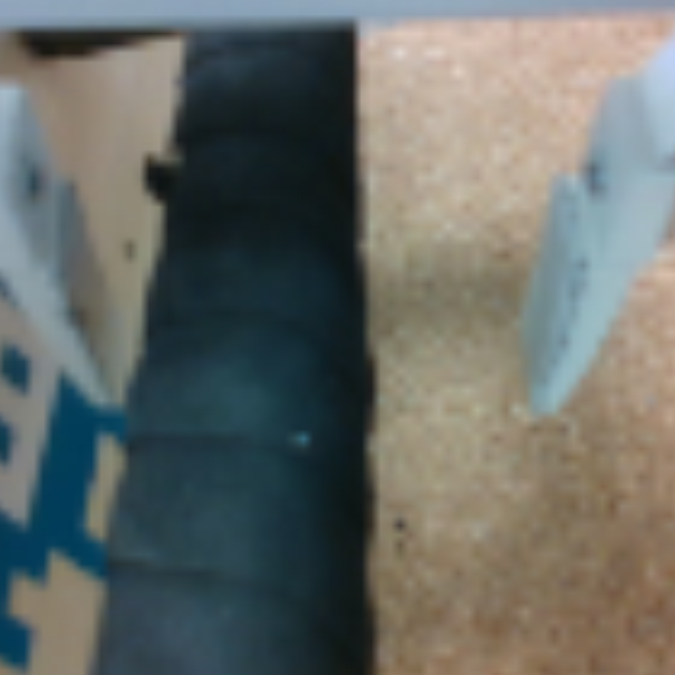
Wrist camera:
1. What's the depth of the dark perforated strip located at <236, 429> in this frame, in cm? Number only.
10.9
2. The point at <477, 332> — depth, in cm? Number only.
31.1
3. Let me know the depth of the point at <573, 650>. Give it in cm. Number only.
25.5
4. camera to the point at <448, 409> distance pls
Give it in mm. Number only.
300
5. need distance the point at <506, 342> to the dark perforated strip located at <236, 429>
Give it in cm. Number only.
20.7
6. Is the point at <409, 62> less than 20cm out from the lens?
no
